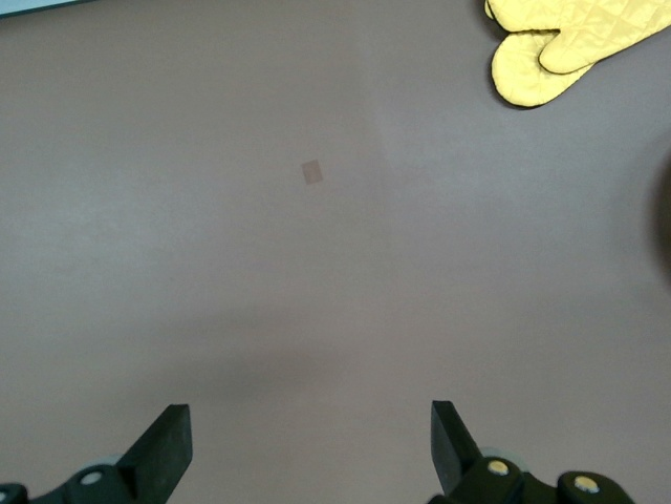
Operator: What's the depth to pixel (x=410, y=436), in inches? Return JSON.
Robot: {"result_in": 22.7}
Operator: What's the depth to pixel (x=280, y=351), in inches? Return JSON.
Robot: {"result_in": 22.7}
Operator: What's the depth to pixel (x=152, y=449), in inches? Return JSON.
Robot: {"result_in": 4.7}
Operator: What's the depth to pixel (x=601, y=265), in inches? Return JSON.
Robot: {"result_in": 21.5}
Operator: What's the depth to pixel (x=594, y=100), in inches? Return JSON.
Robot: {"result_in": 20.9}
